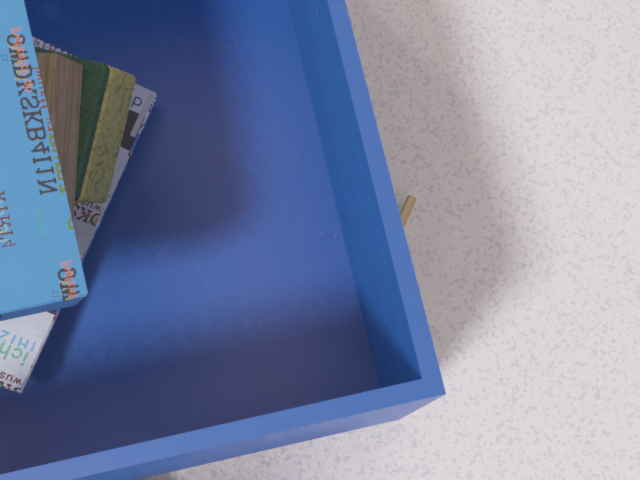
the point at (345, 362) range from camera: 0.440 metres
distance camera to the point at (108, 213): 0.461 metres
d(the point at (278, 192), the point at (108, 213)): 0.092 metres
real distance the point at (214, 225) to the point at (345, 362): 0.101 metres
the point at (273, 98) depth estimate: 0.477 metres
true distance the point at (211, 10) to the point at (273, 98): 0.066 metres
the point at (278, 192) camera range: 0.463 metres
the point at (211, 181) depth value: 0.465 metres
